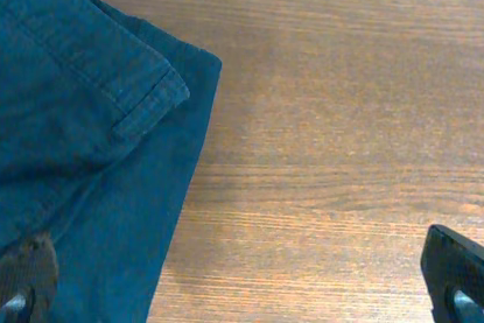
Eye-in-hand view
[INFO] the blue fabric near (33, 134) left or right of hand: left
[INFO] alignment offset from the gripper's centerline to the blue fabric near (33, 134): 4 inches to the left, 1 inch down
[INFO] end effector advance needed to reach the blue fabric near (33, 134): 4 inches
